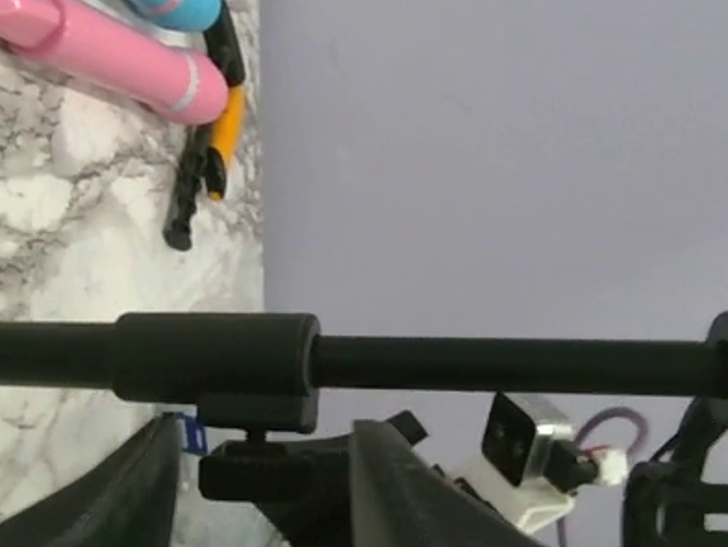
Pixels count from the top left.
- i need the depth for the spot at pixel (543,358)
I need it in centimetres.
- Around 13.5 centimetres.
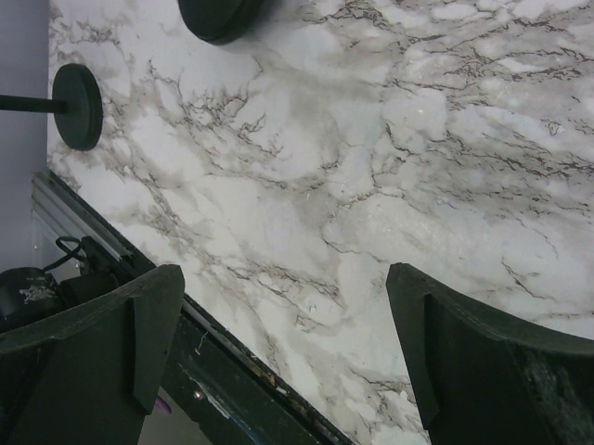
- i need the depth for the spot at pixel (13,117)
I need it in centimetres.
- Around 55.5 centimetres.
